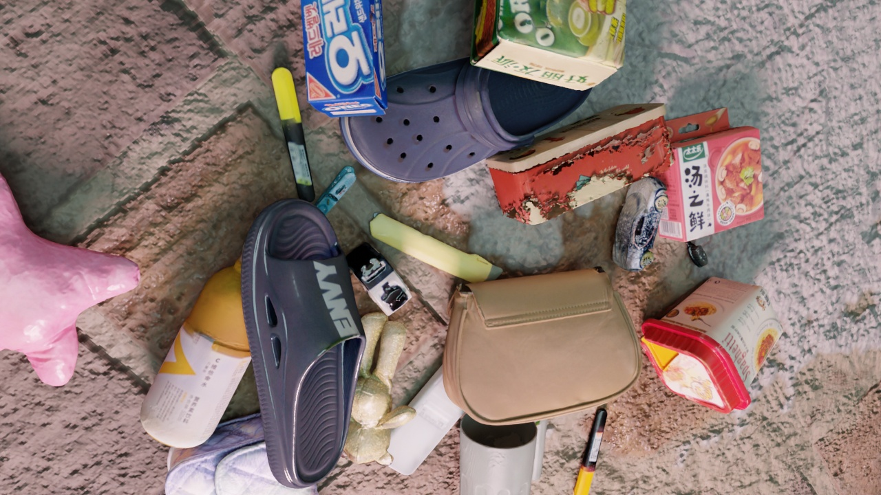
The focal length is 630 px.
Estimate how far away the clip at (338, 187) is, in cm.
59.1
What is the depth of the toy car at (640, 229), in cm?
68.7
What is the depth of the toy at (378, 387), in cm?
64.0
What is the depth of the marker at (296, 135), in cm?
57.1
